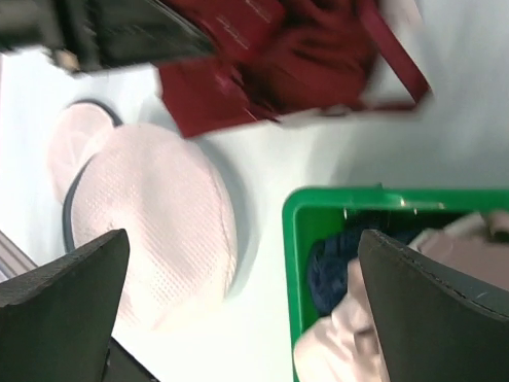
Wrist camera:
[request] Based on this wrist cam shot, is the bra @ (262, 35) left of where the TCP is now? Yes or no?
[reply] no
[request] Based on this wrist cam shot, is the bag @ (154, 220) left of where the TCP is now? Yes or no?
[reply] yes
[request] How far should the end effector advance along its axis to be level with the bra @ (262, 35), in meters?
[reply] Roughly 0.153 m ahead of the tips.
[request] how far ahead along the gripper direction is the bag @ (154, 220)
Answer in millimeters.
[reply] Approx. 114 mm.
